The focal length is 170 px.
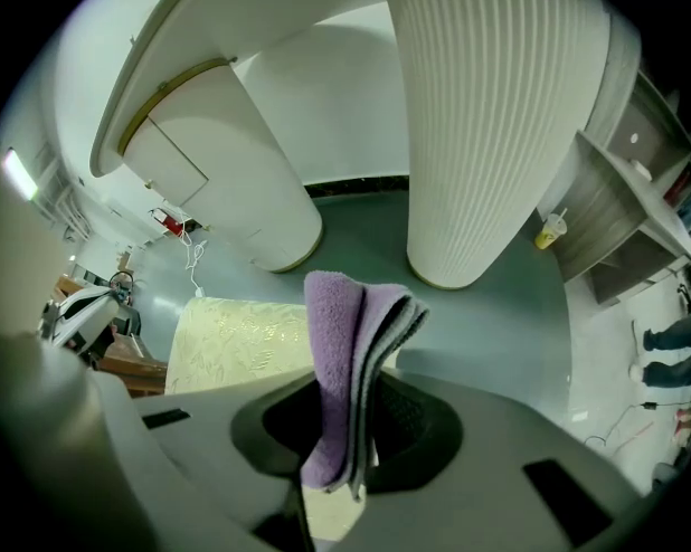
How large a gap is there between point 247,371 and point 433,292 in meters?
0.558

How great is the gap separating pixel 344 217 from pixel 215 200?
21.98 inches

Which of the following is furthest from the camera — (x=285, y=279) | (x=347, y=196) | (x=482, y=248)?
(x=347, y=196)

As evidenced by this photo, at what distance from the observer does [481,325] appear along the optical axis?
440mm

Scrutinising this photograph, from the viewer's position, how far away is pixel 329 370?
0.259 feet

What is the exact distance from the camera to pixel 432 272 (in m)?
0.478

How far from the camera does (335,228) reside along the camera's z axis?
786mm

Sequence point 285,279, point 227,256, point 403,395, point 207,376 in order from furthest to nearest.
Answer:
point 227,256, point 285,279, point 207,376, point 403,395

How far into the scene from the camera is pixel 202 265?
1.050m

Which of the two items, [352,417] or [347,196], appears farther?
[347,196]

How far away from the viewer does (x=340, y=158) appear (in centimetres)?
68.0

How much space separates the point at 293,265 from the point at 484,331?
766 millimetres

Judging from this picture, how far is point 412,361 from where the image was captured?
0.463m

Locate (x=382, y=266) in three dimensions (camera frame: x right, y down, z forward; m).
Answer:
(0.143, -0.037, 0.637)

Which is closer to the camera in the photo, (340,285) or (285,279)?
(340,285)

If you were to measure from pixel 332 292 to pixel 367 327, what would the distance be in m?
0.026

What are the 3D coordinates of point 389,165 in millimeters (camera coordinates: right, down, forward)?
(195, -493, 667)

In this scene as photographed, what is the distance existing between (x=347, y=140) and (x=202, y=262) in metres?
1.274

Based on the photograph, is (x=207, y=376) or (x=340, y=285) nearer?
(x=340, y=285)

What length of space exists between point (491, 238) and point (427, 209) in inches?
5.72

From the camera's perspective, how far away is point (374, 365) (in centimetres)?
8.4

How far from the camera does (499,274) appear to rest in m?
0.482

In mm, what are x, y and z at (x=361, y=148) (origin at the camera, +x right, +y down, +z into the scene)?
(67, -543, 618)
